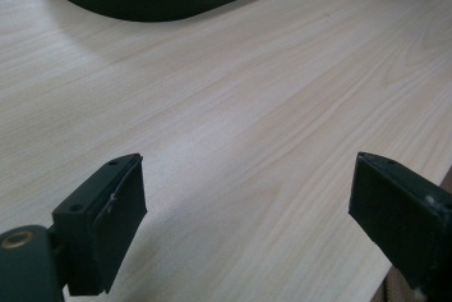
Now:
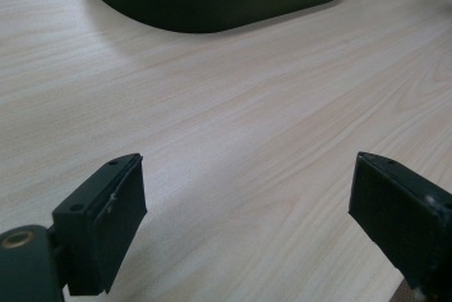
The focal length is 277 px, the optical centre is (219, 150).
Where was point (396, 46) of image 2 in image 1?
[382, 15]
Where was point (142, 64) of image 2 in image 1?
[107, 60]
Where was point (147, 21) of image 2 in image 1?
[110, 13]
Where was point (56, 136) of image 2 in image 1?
[17, 145]
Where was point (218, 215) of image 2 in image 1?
[195, 212]
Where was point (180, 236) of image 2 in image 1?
[155, 238]
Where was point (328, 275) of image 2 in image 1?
[315, 264]
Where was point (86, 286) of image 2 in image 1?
on the gripper
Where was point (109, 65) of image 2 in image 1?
[71, 65]
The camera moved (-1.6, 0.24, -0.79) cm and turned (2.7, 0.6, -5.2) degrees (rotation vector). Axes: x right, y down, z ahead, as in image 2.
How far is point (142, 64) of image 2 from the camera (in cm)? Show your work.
In image 1: (107, 60)
Lens distortion: small
Corrected for the turn = (107, 60) rotated by (-2.7, -0.6, 5.2) degrees = (113, 64)
Shift in x = 113 - 142 = -29 px
Pixels from centre = 113 - 219 = -106 px
Depth = (focal length × move right - pixels from centre × move ahead) / shift = (277 × (-1.6) - (-106) × (-0.79)) / (-29) = (-443.2 - 83.74) / (-29) = -526.94 / (-29) = 18.2 cm
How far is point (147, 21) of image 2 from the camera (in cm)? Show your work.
In image 1: (110, 13)
Lens distortion: small
Corrected for the turn = (110, 13) rotated by (-2.7, -0.6, 5.2) degrees = (121, 19)
Shift in x = 121 - 147 = -26 px
Pixels from centre = 121 - 219 = -98 px
Depth = (focal length × move right - pixels from centre × move ahead) / shift = (277 × (-1.6) - (-98) × (-0.79)) / (-26) = (-443.2 - 77.42) / (-26) = -520.62 / (-26) = 20.0 cm
